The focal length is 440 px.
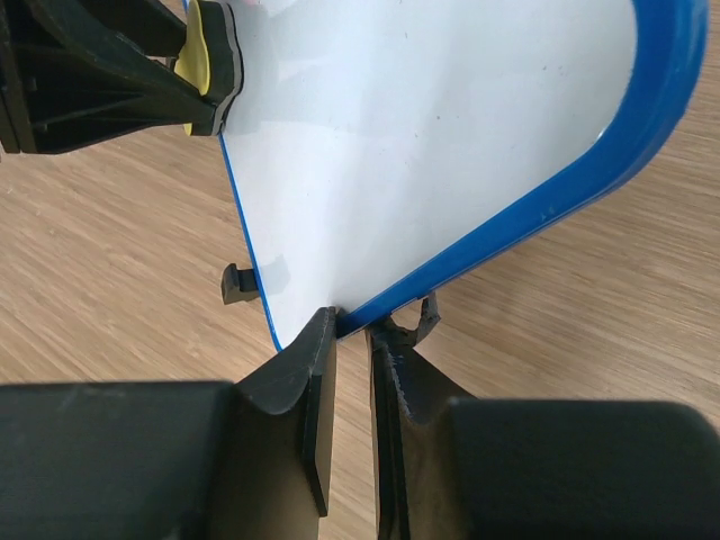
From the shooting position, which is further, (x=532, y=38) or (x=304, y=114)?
(x=304, y=114)

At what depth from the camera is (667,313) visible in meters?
0.179

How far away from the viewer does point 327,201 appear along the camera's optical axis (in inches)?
5.55

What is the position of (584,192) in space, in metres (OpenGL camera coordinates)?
(0.033, 0.011, -0.064)

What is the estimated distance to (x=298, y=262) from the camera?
0.174 meters

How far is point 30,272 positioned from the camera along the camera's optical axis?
1.136 feet

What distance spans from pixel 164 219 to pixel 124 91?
127 mm

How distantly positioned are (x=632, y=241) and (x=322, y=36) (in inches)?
5.91

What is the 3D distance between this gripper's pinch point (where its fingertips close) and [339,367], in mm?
93

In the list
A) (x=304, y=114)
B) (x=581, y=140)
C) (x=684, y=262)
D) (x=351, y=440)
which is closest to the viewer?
(x=581, y=140)

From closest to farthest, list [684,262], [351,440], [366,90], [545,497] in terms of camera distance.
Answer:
[545,497] → [366,90] → [684,262] → [351,440]

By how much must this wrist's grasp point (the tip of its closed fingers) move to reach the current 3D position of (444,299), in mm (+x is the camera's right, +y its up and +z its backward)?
(43, 3, -66)

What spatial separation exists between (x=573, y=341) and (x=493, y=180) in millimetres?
140

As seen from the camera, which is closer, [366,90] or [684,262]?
[366,90]

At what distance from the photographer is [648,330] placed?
0.181 metres

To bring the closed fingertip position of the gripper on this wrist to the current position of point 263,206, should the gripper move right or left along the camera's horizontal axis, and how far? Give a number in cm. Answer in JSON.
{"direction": "left", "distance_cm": 4.2}

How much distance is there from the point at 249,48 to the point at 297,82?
0.053 meters

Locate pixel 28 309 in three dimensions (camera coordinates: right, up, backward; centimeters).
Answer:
(-26.3, -3.2, -34.3)

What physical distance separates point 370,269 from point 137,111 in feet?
0.466

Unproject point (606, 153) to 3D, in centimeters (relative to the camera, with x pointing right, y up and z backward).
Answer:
(3.4, 1.6, -6.0)

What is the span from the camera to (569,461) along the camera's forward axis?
0.099ft

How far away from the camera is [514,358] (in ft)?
0.658

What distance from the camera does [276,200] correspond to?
0.184 metres

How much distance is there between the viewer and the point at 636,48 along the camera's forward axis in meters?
0.055

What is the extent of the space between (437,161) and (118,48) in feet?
0.442

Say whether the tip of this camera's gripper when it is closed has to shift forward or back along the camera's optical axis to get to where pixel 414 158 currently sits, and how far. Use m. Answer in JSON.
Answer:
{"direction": "back", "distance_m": 0.050}

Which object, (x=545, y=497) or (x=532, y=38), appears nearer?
(x=545, y=497)
